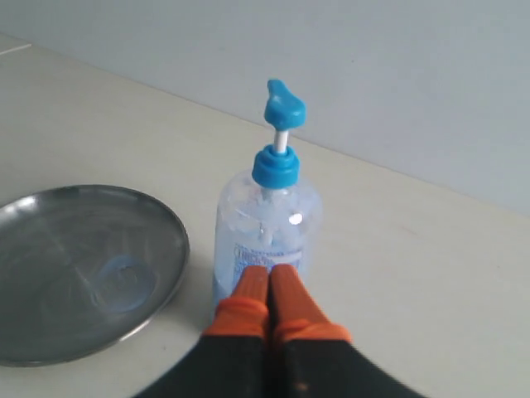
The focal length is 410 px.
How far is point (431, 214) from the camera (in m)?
0.617
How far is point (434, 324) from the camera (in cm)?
46.1
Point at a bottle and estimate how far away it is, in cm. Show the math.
Position in the image: (269, 209)
Opposite edges: (222, 192), (320, 197)
Size in the image = √((320 − 222)² + (197 − 192)²) = 98 px
Physical size ≈ 8.0 cm
Depth = focal length × physical size ÷ size in the image = 410 × 8.0 ÷ 98 = 33.5 cm
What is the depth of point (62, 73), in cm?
84.5
